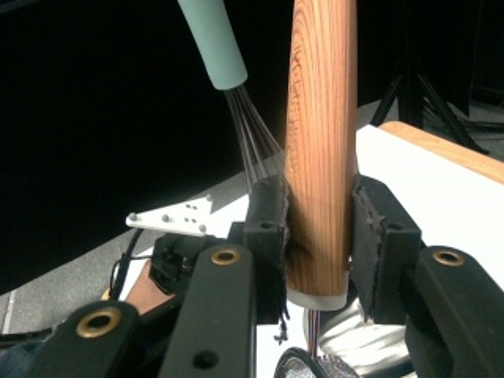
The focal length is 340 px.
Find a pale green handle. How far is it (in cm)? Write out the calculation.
Position in the image: (200, 18)
Opposite edges: (198, 47), (232, 33)
Size in the image = √((232 − 198)² + (47 − 33)²) = 37 px
True size ≈ 1.9 cm
Distance = focal length × true size ÷ size in the image = 340 × 1.9 ÷ 37 = 17.5 cm
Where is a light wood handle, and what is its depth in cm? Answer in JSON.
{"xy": [326, 287], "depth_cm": 9.4}
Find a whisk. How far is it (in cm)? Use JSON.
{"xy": [213, 51], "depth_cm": 17.8}
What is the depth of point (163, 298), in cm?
33.3
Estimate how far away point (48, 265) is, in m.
1.32
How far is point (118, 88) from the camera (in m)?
1.11
